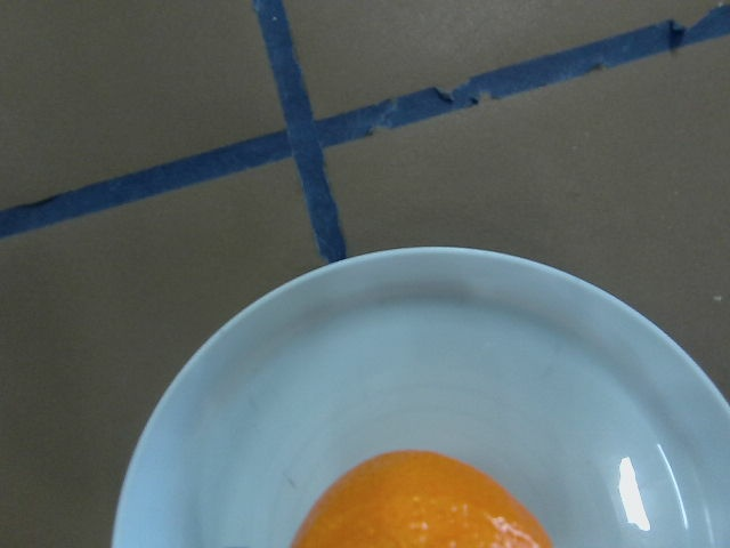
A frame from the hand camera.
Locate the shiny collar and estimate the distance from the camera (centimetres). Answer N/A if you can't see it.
N/A

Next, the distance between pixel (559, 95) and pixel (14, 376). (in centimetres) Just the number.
20.7

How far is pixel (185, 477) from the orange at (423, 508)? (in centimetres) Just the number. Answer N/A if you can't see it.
7.9

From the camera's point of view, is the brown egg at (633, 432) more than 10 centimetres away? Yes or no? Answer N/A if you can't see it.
N/A

